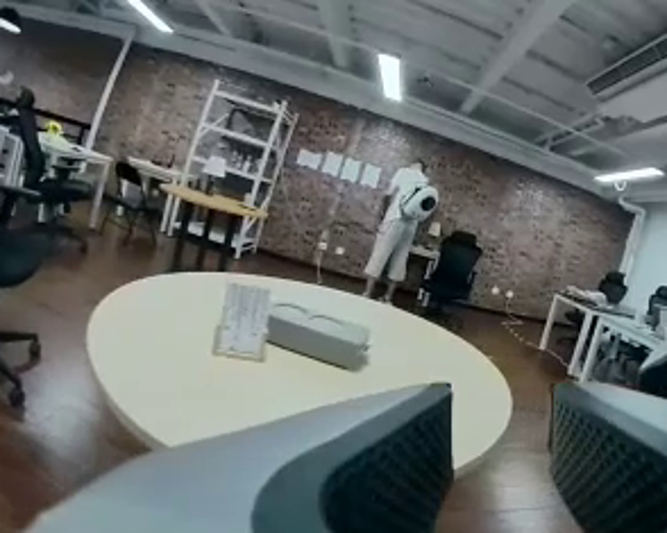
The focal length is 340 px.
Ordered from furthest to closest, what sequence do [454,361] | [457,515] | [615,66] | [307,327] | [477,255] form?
1. [477,255]
2. [615,66]
3. [457,515]
4. [454,361]
5. [307,327]

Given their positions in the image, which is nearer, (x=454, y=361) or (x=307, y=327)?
(x=307, y=327)

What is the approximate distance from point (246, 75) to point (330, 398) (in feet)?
15.924

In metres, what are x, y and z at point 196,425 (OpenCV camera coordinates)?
(-0.200, 0.217, 0.500)

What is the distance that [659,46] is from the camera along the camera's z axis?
1.185 m

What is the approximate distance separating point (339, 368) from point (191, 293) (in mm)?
462

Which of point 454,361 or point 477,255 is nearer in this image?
point 454,361

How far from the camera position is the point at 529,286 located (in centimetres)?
448.6

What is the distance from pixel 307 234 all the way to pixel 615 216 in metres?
4.720

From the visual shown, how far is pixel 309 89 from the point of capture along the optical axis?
14.183 ft

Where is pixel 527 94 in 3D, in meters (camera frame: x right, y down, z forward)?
(2.082, -1.987, 3.146)

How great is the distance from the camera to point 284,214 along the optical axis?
4687 millimetres

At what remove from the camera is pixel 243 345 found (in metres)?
0.732

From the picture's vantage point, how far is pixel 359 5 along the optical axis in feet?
9.294

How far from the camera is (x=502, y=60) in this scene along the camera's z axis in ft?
7.783

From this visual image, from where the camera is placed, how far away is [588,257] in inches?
167.85

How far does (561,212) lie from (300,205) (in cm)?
374.3

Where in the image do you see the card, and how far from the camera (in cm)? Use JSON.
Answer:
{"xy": [239, 320], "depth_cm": 73.0}
